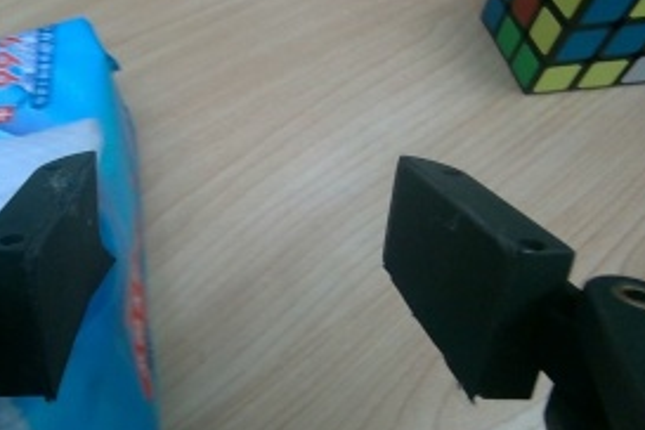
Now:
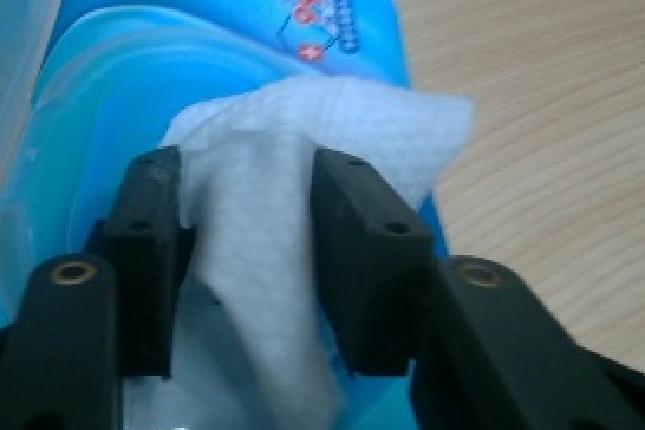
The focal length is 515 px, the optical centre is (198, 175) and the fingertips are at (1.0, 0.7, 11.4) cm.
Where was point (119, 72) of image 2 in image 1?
out of view
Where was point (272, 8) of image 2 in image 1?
out of view
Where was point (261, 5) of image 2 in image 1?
out of view
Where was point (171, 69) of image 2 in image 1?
out of view
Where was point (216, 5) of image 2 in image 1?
out of view
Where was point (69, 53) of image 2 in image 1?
out of view
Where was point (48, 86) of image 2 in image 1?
out of view
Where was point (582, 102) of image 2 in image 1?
[345, 97]
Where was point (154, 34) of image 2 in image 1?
out of view
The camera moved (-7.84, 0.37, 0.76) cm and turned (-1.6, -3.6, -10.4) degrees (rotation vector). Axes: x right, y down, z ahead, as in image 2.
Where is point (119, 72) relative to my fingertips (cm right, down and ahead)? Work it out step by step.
In image 1: out of view, so can't triangulate
Depth ≈ 13.6 cm
Right of the camera = (x - centre x) · depth / focal length = (119 - 198) · 13.6 / 515 = -2.1 cm
Down from the camera = (y - centre y) · depth / focal length = (72 - 175) · 13.6 / 515 = -2.7 cm
From the fingertips = (right, down, depth) - fingertips = (-2.1, -2.7, 13.6) - (1.0, 0.7, 11.4) = (-3.1, -3.4, 2.2) cm
Between the fingers? no
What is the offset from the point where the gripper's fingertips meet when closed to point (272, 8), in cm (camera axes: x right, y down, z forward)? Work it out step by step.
In image 1: out of view, so can't triangulate
Depth ≈ 15.8 cm
Right of the camera = (x - centre x) · depth / focal length = (272 - 198) · 15.8 / 515 = 2.3 cm
Down from the camera = (y - centre y) · depth / focal length = (8 - 175) · 15.8 / 515 = -5.1 cm
From the fingertips = (right, down, depth) - fingertips = (2.3, -5.1, 15.8) - (1.0, 0.7, 11.4) = (1.3, -5.8, 4.4) cm
Between the fingers? no
